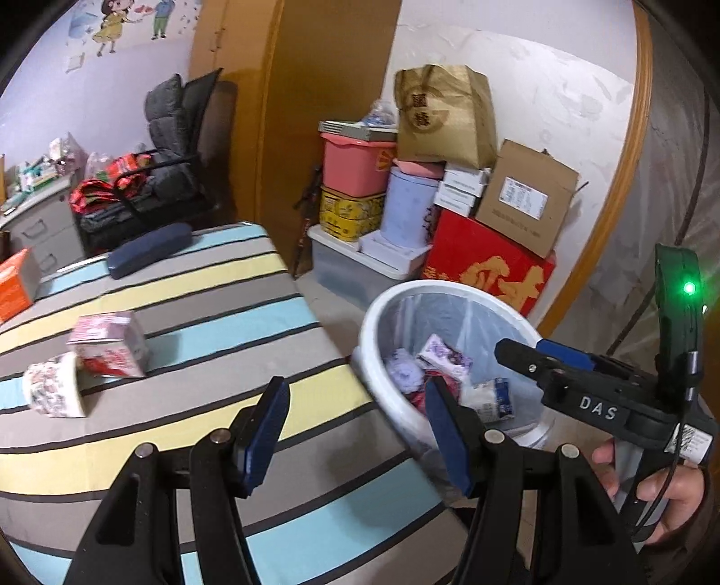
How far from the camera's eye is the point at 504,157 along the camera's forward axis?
585 millimetres

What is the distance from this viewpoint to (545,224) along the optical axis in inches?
22.71

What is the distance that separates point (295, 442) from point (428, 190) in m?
0.804

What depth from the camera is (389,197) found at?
876 millimetres

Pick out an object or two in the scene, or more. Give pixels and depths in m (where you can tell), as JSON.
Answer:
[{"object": "bin", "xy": [383, 316], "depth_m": 0.303}, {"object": "chair", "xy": [171, 148], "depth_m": 0.614}, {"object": "dark case", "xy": [147, 249], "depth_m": 0.298}, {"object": "pink carton", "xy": [113, 341]}, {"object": "patterned paper cup", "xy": [54, 391]}, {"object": "orange box", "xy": [13, 282]}]

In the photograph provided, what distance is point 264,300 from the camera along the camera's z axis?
29.4cm

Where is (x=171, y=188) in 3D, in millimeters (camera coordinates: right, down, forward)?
(-565, -374, 651)

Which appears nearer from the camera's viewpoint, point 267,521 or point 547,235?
point 267,521

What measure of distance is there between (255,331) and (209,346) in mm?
48

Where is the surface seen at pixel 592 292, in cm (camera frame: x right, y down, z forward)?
(99.6, -7.6, 85.1)

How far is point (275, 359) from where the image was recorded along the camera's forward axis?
0.239m

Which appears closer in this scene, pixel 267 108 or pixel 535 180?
pixel 535 180

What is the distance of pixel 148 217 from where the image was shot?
61.8 cm

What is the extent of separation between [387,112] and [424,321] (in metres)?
0.888

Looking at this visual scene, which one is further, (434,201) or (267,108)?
(434,201)

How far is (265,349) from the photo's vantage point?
0.245 metres

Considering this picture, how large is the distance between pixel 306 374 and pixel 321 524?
12.7 centimetres

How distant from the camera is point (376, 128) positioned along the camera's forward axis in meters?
0.721
